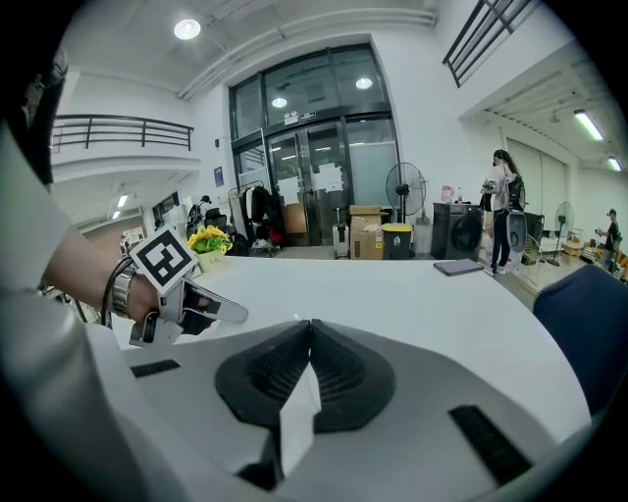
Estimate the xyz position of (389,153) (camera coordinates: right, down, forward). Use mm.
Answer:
(1382, -1753, 2293)

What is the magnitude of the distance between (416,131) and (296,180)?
2388 millimetres

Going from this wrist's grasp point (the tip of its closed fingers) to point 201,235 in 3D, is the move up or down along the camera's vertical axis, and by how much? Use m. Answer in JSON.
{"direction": "up", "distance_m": 0.107}

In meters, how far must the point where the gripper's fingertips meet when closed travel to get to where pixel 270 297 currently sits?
0.285

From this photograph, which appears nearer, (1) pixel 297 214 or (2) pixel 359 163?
(2) pixel 359 163

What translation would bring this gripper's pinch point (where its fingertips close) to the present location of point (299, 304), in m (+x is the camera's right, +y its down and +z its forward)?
(-0.026, 0.075, 0.216)

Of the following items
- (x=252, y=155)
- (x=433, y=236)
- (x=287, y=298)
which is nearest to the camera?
(x=287, y=298)

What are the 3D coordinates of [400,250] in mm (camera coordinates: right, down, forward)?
(1179, 32, 1850)

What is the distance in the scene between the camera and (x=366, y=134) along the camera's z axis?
2.291 m

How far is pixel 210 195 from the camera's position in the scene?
3.174 metres

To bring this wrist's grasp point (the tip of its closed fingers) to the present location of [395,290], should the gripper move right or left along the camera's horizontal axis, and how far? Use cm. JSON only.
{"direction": "right", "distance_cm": 20.0}

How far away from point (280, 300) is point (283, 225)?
312.1cm

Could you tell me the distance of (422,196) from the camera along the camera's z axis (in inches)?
79.91

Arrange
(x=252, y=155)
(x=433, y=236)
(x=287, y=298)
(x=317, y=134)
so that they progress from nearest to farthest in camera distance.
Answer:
1. (x=287, y=298)
2. (x=433, y=236)
3. (x=317, y=134)
4. (x=252, y=155)

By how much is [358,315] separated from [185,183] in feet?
17.277

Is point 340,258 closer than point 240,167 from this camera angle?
Yes

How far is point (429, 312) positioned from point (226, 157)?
4089mm

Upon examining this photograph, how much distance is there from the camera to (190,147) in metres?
2.873

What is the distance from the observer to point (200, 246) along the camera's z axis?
0.540m

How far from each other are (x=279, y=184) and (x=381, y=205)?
215.7 cm

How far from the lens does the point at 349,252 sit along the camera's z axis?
229.0cm

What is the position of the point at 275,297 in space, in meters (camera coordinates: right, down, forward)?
(-0.099, 0.125, 0.358)

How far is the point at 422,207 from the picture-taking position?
2.079 metres

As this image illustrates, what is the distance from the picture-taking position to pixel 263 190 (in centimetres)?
274.4

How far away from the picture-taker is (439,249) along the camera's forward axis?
181.0 cm

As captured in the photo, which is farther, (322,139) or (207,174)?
(207,174)

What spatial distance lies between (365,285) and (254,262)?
465 mm
